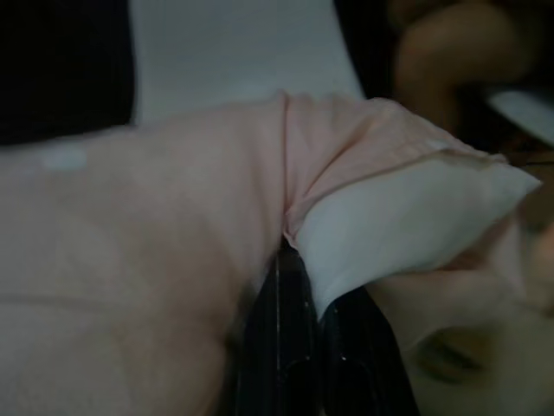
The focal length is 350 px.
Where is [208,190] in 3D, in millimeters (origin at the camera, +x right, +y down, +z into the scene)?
(-20, -4, 103)

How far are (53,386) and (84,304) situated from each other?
1.5 centimetres

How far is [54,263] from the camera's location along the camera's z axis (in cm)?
7.9

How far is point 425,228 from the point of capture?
9.4cm

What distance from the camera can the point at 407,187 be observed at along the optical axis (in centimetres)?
9.8

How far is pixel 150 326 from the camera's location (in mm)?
72

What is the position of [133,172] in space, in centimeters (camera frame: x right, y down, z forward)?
(-4.1, -0.9, 10.0)

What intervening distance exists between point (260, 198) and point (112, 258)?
0.142 ft

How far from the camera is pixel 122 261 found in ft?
0.264

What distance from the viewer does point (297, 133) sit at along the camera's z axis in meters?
0.121

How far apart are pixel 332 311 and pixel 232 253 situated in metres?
0.033

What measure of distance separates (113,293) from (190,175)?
41 millimetres

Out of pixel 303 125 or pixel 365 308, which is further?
pixel 303 125

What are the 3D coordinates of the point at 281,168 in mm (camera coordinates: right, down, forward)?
(1, -11, 111)

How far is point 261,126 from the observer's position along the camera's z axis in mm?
121

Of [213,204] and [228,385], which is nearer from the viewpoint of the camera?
[228,385]

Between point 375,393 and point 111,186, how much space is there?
0.081m

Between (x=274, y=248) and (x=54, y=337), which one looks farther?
(x=274, y=248)

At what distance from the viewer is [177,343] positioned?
71 millimetres

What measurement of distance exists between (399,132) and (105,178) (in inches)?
3.67

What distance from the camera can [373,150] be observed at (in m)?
0.112
